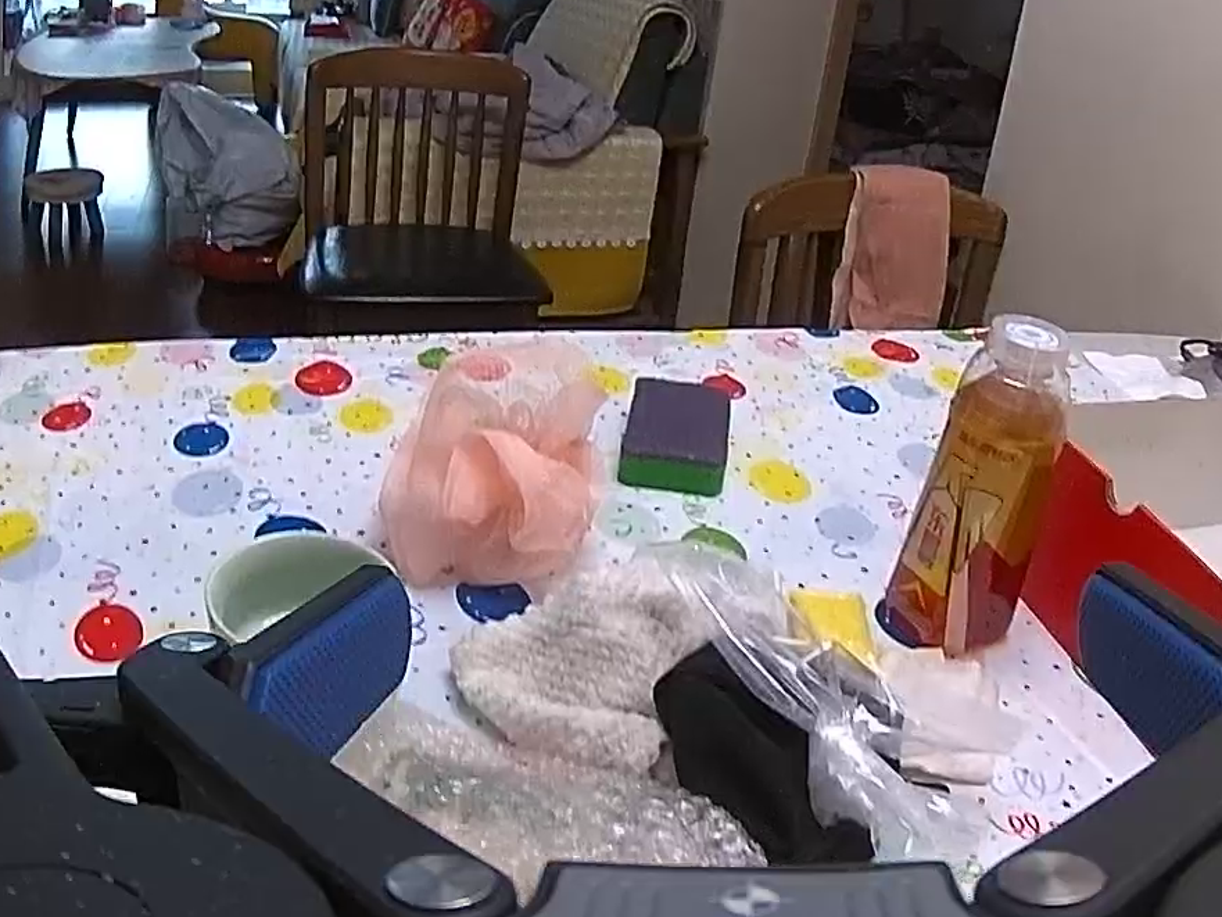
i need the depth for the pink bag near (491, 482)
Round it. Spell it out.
Fifty-two centimetres

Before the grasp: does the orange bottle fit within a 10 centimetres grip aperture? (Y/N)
Y

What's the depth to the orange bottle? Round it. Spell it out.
Fifty-four centimetres

